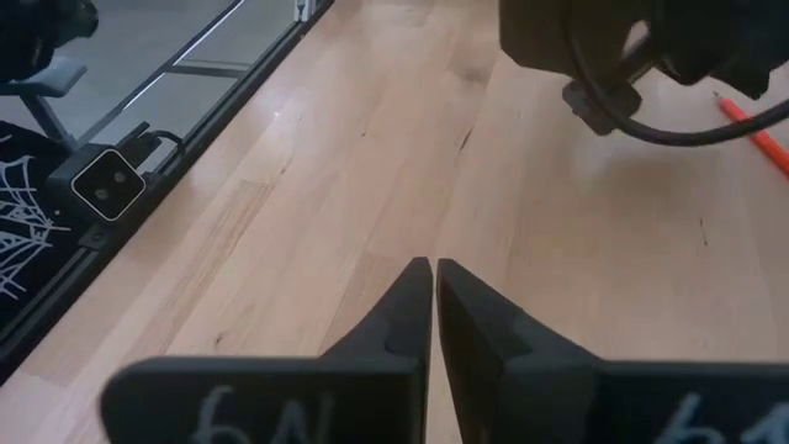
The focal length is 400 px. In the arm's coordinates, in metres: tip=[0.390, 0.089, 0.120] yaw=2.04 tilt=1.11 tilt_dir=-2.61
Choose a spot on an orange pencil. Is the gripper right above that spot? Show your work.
Orange pencil: pixel (762, 139)
Where the gripper would land: (445, 426)
Offset right in the image ≈ 0.241 m
Offset up in the image ≈ 0.175 m
Image right, in the arm's axes = (cos(yaw), sin(yaw)) = (cos(2.04), sin(2.04)) = (-0.452, 0.892)
Image up, in the arm's axes = (-sin(yaw), cos(yaw)) = (-0.892, -0.452)
Move = offset right × image right + offset up × image up = 0.241 × (-0.452, 0.892) + 0.175 × (-0.892, -0.452) = (-0.265, 0.136) m
Target = tip + move = (0.390, 0.089) + (-0.265, 0.136) = (0.125, 0.225) m
Distance to move = √((-0.265)² + 0.136²) = 0.298 m
Lined up (within 0.02 m)? 0.298 ≥ 0.02, so no
